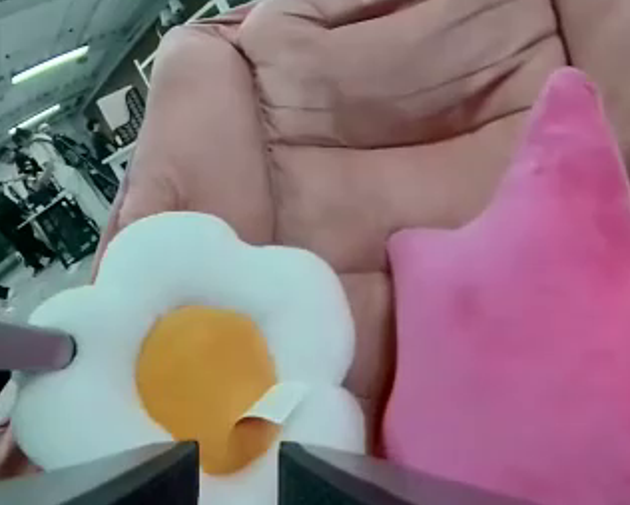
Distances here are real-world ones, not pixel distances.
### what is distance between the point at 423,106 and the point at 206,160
24.3cm

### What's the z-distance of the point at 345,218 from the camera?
35.5cm

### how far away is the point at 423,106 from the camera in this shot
31.3cm

